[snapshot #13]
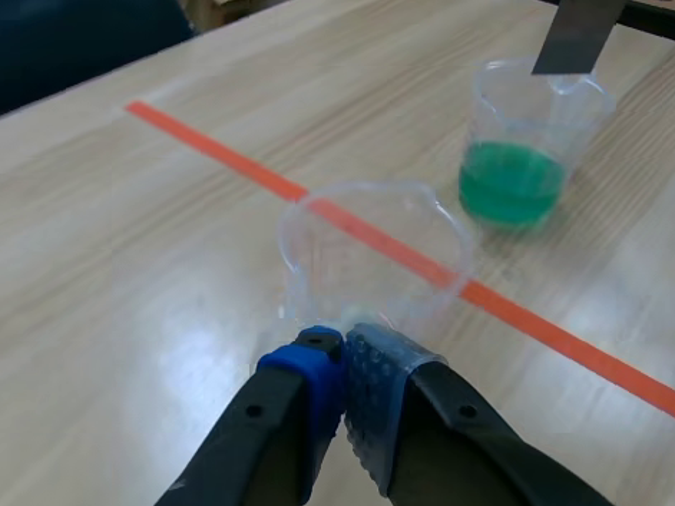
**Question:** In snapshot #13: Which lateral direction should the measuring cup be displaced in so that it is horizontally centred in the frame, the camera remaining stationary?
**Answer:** left

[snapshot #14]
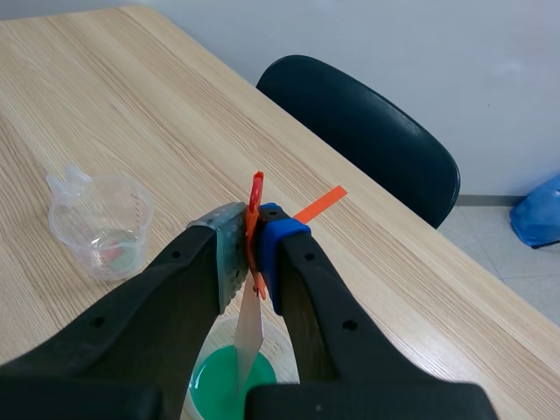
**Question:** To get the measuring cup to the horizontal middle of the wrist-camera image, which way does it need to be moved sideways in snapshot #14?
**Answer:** right

